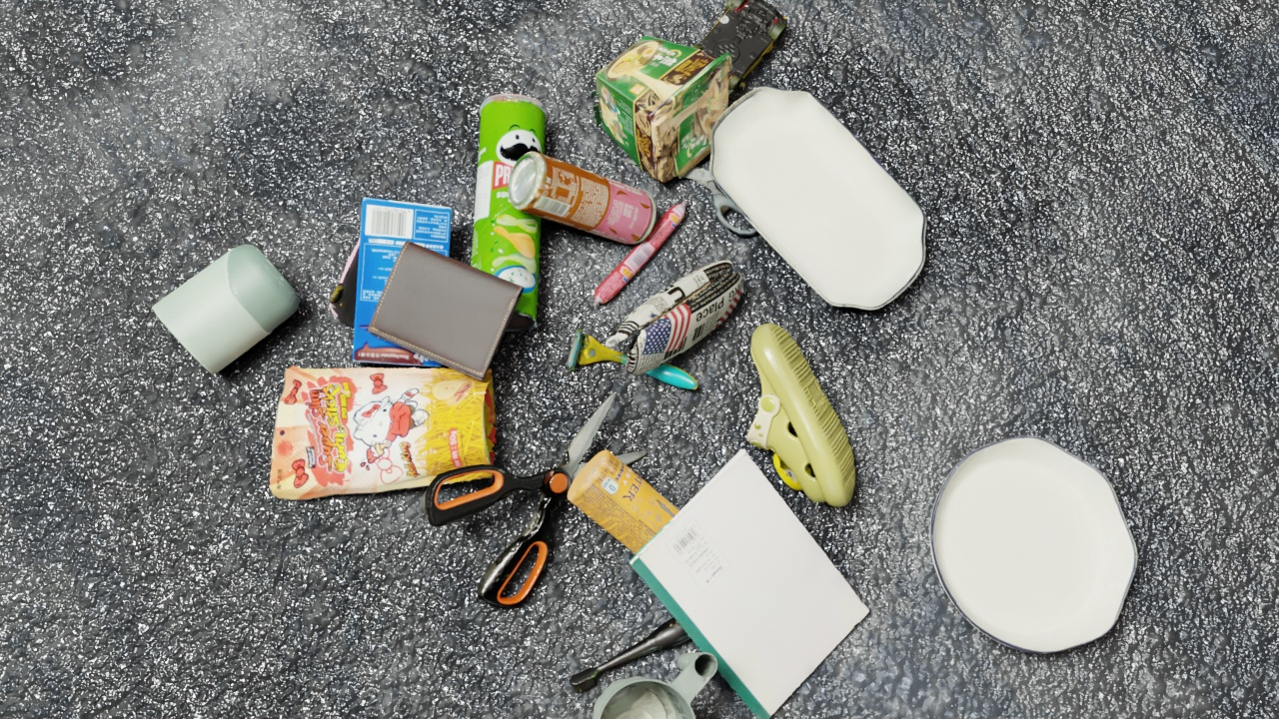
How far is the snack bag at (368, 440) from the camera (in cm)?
86.5
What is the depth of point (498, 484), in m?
0.845
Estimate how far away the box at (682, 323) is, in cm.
90.0
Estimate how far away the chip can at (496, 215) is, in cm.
92.6
